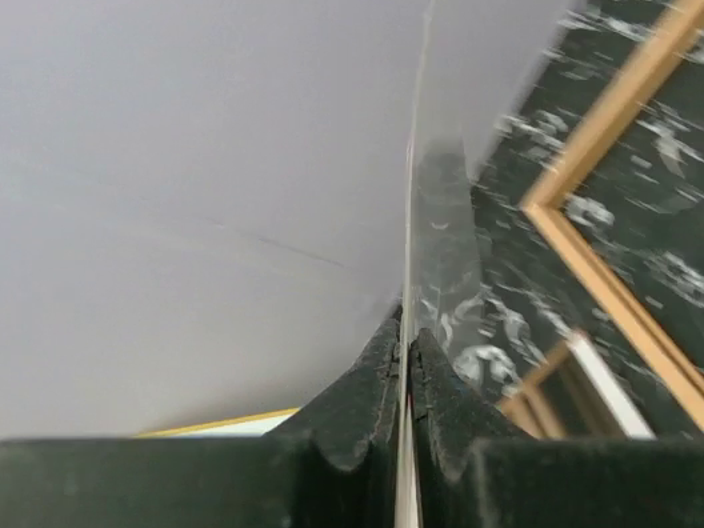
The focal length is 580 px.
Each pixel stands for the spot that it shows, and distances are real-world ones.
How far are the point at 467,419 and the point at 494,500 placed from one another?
54 mm

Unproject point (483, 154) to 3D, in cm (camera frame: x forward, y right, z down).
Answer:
(66.1, 15.4, -12.8)

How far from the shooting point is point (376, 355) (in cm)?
11.9

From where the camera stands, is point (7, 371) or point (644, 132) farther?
point (7, 371)

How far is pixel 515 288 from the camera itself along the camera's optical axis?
0.563 m

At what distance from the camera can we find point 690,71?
0.452m

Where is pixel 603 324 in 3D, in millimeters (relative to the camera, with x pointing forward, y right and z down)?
(465, 212, 51)

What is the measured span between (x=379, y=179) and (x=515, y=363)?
0.821ft

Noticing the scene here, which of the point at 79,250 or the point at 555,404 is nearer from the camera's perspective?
the point at 555,404

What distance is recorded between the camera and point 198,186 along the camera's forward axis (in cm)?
59.4

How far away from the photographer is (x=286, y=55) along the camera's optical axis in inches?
21.68

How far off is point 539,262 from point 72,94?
446mm

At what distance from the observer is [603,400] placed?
0.443 metres

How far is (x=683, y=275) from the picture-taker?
41.5cm

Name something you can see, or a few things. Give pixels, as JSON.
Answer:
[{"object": "thin clear pane", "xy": [443, 234]}]

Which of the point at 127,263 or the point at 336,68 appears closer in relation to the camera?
the point at 336,68

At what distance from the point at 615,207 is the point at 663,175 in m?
0.049

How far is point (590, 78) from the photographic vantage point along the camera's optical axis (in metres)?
0.548
